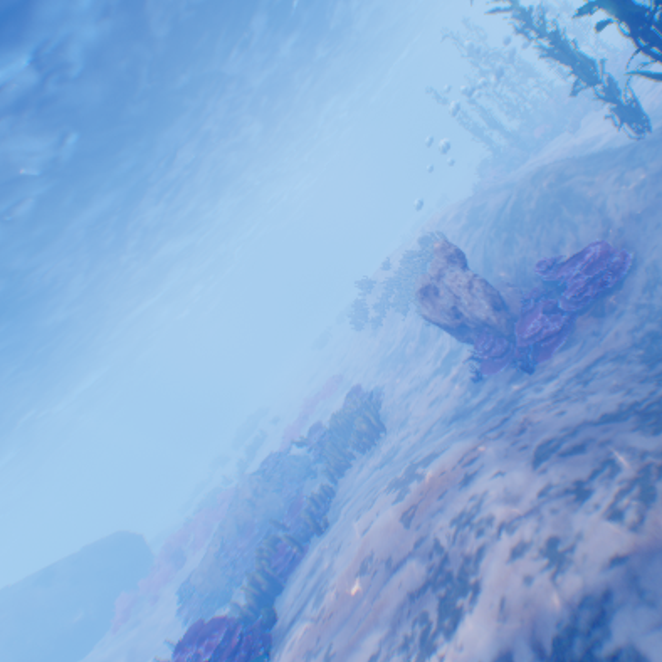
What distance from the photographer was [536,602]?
447 cm

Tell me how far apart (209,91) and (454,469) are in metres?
19.4

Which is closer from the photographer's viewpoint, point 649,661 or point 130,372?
point 649,661

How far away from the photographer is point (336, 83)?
38.0 m

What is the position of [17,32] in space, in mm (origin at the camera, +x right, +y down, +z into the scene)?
(-6572, -6374, 11465)

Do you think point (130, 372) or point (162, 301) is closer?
point (162, 301)

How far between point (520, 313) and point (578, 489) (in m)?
7.81

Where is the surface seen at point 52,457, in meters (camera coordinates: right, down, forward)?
(-29.42, 13.01, 64.02)

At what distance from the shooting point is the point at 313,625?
7953 mm

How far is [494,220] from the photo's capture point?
15192mm

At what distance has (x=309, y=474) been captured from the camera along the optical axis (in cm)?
1944

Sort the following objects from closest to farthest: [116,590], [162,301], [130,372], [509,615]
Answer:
[509,615] < [116,590] < [162,301] < [130,372]

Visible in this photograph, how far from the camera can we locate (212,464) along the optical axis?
4791 cm

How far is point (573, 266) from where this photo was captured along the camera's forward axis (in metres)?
9.71

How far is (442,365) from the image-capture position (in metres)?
16.0

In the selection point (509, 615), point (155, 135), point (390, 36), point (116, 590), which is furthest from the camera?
point (390, 36)

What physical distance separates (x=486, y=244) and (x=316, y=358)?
27900 mm

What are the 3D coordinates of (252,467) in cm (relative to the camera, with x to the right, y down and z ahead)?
(-407, 728, 3152)

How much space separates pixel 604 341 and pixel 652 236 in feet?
7.00

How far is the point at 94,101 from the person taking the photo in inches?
620

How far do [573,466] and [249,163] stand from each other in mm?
33515

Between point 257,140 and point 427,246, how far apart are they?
16.2 meters
